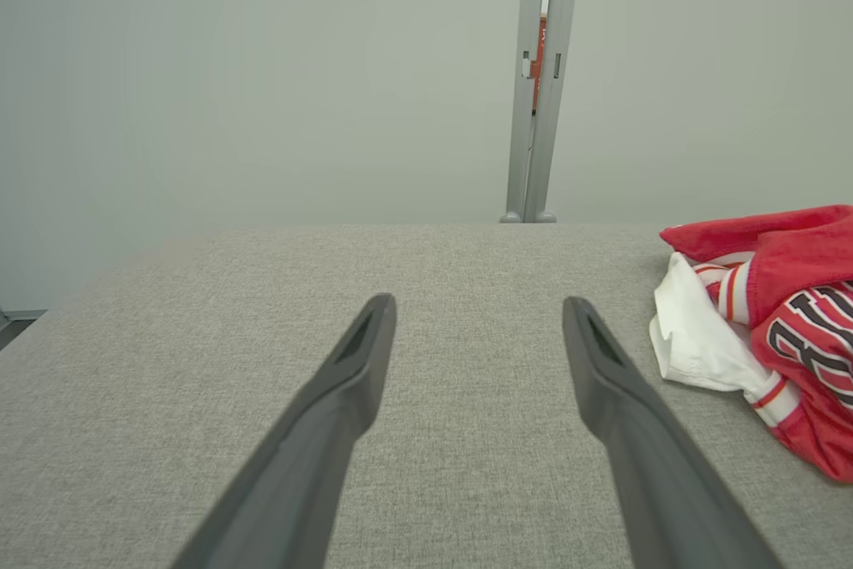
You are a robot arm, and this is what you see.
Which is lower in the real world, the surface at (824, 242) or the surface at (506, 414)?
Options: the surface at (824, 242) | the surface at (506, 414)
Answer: the surface at (506, 414)
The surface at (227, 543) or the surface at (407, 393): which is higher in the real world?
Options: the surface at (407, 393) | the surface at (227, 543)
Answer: the surface at (227, 543)
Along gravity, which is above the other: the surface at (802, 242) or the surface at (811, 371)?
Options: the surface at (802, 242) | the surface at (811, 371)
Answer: the surface at (802, 242)
